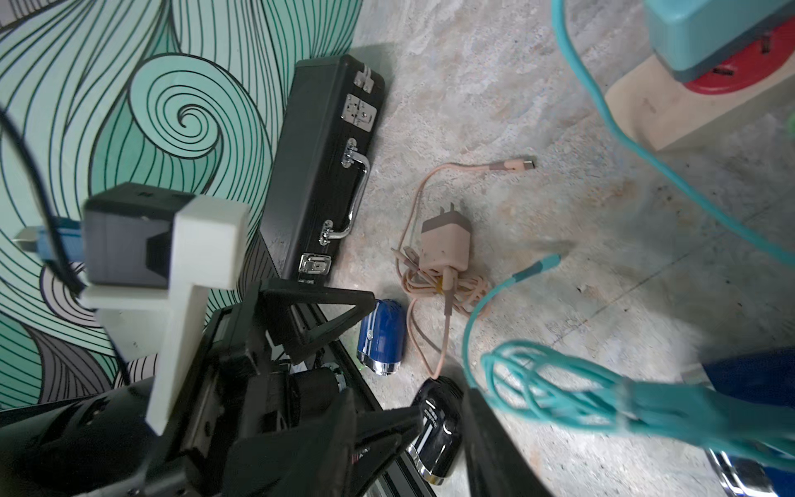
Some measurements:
need width of the blue shaver seen at (380, 334) 0.051 metres
Work out how far the blue shaver seen at (380, 334) is from the camera's viewpoint. 0.287 metres
